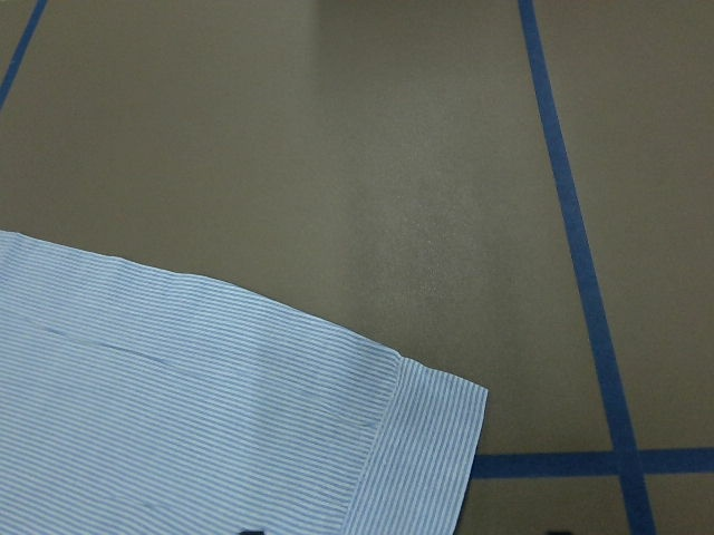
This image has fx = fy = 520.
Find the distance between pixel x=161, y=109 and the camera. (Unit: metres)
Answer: 0.363m
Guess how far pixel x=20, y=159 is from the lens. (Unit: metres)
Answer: 0.362m
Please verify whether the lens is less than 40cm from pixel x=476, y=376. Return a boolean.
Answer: True
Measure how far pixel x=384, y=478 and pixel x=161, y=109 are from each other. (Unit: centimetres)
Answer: 28.7cm
